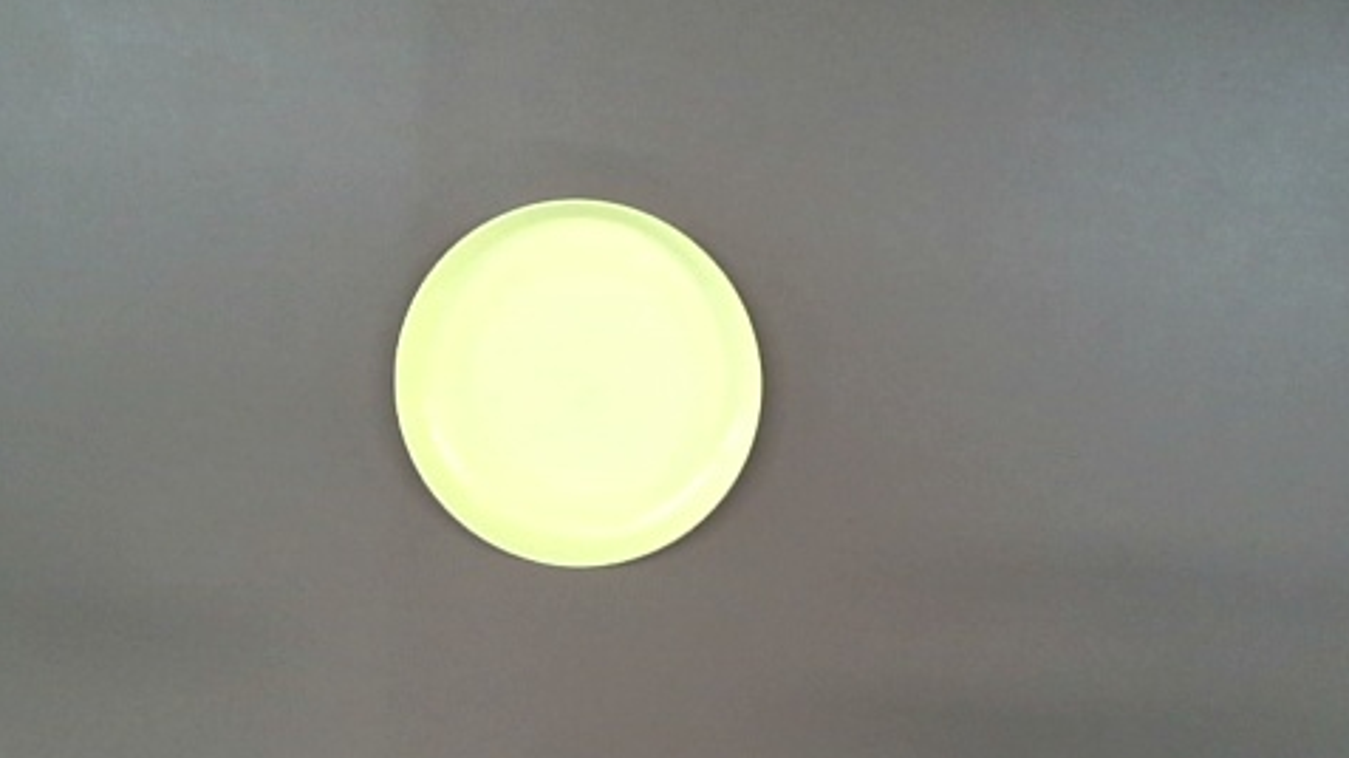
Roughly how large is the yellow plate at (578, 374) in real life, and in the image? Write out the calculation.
Actual span: about 18.5 cm
Opposite edges: (578, 202), (578, 564)
Apparent span = 564 - 202 = 362 px
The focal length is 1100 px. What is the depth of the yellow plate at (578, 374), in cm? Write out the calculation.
Depth = focal length * actual span / apparent span = 1100 * 18.5 / 362 = 56.2 cm
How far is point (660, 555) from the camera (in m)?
0.59
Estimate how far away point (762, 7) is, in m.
0.52
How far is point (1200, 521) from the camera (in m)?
0.58
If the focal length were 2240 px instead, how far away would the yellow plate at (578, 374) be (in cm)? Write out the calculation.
Depth = focal length * actual span / apparent span = 2240 * 18.5 / 362 = 114.5 cm
